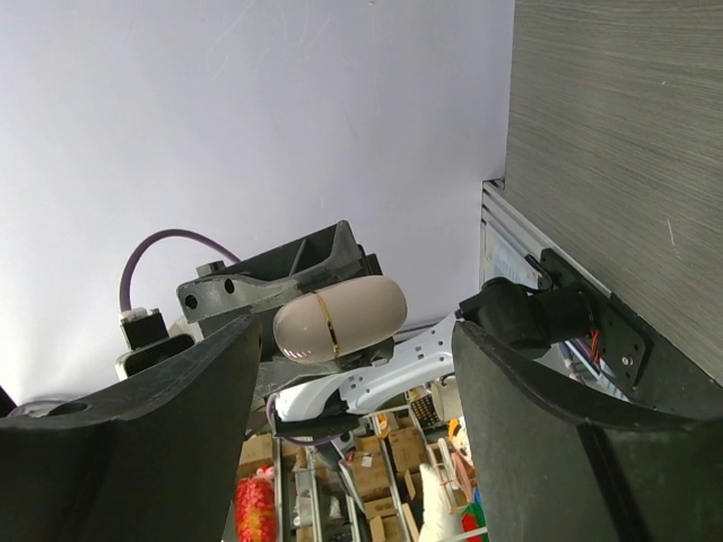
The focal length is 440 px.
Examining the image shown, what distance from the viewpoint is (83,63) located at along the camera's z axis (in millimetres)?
552

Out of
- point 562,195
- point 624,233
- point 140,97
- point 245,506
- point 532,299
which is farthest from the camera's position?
point 245,506

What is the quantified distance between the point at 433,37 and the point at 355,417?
53.1 centimetres

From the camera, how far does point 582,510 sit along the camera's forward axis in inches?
2.56

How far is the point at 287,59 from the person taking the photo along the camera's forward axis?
598 mm

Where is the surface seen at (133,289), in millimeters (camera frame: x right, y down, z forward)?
(-383, 32, 733)

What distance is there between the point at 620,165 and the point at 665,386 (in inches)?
8.64

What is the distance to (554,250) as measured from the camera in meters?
0.579

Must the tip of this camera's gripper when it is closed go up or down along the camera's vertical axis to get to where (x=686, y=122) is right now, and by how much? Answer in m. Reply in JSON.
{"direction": "up", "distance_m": 0.135}

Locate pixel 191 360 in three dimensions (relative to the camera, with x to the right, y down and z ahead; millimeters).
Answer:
(-38, 20, 99)

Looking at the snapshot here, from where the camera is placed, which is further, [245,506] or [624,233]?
[245,506]

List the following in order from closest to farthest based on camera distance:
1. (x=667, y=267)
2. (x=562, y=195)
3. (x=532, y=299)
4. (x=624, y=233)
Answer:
1. (x=667, y=267)
2. (x=624, y=233)
3. (x=532, y=299)
4. (x=562, y=195)

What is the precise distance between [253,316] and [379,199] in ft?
2.010

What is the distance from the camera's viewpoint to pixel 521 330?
0.470 meters

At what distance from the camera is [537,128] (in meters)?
0.564

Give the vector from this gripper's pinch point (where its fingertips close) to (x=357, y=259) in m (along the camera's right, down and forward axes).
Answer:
(0.000, -0.023, 0.051)

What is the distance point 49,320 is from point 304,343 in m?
0.782

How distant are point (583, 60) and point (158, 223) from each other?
1.992 feet

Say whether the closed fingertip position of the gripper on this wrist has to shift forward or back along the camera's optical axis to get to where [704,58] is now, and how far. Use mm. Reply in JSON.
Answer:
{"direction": "forward", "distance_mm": 173}

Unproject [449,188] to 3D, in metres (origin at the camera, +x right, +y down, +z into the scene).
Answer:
(0.145, -0.140, 0.748)

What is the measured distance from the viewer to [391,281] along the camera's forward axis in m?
0.144

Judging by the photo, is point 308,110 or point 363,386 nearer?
point 363,386

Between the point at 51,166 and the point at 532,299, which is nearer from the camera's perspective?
the point at 532,299

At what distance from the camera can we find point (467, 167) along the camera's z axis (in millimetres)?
735

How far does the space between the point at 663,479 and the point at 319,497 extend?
429.1cm

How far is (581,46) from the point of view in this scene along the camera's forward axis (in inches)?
17.71

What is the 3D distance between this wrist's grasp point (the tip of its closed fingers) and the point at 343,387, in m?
0.442
